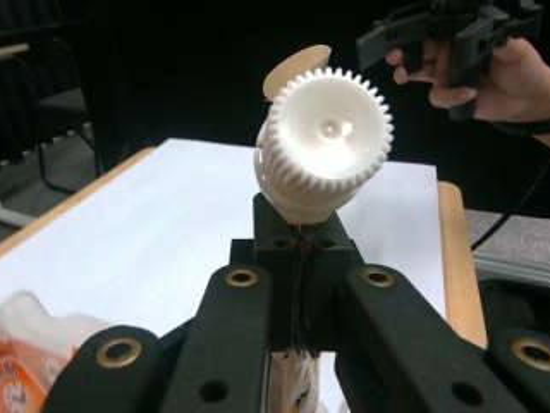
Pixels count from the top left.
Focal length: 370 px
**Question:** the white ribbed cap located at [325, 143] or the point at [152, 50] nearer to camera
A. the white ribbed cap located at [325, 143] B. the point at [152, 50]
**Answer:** A

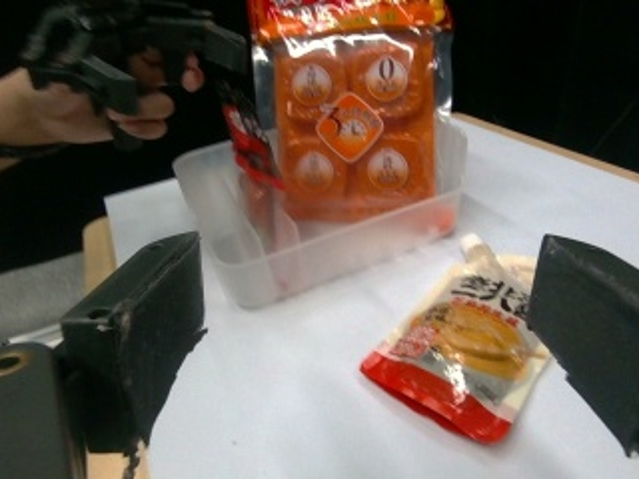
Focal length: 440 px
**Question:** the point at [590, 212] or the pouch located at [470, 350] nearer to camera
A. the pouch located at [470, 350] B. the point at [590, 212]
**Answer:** A

